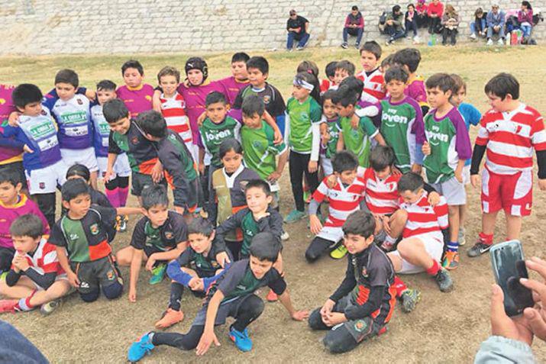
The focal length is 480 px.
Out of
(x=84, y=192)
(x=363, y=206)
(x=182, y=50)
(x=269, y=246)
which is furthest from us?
(x=182, y=50)

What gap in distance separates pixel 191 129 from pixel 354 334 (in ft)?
12.1

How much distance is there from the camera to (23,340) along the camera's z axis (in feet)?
4.65

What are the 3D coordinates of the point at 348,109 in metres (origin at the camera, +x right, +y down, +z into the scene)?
(0.85, -0.82, 5.46)

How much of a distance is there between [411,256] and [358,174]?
47.9 inches

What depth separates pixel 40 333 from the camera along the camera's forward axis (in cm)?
442

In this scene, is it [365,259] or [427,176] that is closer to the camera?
[365,259]

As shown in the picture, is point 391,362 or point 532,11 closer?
point 391,362

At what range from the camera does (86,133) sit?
6.18m

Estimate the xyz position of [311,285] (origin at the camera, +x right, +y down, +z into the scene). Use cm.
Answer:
(40, 105, 493)

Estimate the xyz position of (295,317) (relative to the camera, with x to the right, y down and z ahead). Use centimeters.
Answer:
(20, 121, 434)

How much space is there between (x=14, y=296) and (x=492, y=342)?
15.0 feet

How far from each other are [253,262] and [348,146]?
2.45 m

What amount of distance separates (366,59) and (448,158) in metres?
1.86

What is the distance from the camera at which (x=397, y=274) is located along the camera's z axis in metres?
4.99

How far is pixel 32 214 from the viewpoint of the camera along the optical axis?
4711 mm

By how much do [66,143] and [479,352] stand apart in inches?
220

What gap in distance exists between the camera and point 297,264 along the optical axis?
5348 mm

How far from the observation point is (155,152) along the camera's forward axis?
550 centimetres

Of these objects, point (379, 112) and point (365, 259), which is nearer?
point (365, 259)

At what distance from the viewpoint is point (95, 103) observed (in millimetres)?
6320

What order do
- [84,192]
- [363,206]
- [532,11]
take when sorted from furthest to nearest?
1. [532,11]
2. [363,206]
3. [84,192]

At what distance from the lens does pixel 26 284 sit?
489cm
